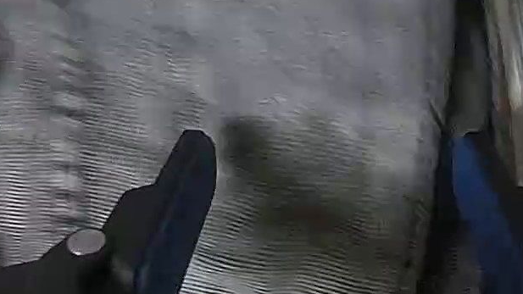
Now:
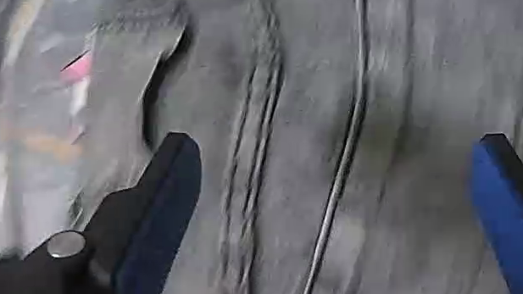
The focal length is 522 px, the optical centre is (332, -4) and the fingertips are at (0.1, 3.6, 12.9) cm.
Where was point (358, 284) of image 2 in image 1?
out of view
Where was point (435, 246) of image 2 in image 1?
[290, 285]
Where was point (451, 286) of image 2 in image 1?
out of view
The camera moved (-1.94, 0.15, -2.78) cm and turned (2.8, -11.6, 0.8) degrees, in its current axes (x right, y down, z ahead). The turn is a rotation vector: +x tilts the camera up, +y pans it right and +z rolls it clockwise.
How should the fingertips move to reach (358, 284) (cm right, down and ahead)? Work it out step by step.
Match in image 1: out of view, so can't triangulate
Estimated depth ≈ 16.4 cm
Right of the camera ≈ 1.0 cm
Down from the camera ≈ 10.1 cm
From the fingertips = (right, down, depth) − fingertips = (1.0, 10.1, 16.4) − (0.1, 3.6, 12.9) = (0.9, 6.5, 3.5) cm
Between the fingers? no
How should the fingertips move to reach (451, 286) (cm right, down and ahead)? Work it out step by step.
Match in image 1: out of view, so can't triangulate
Estimated depth ≈ 14.9 cm
Right of the camera ≈ 3.9 cm
Down from the camera ≈ 9.5 cm
From the fingertips = (right, down, depth) − fingertips = (3.9, 9.5, 14.9) − (0.1, 3.6, 12.9) = (3.8, 5.9, 2.0) cm
Between the fingers? no
